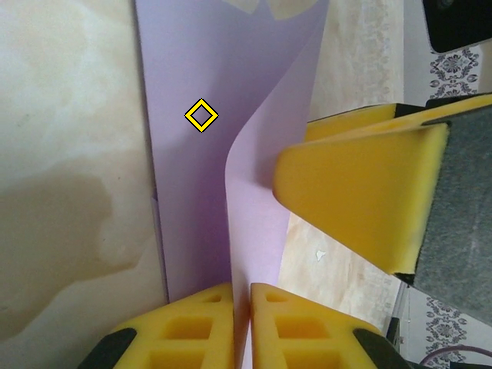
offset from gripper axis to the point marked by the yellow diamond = 1.3 cm left / 5.1 cm up
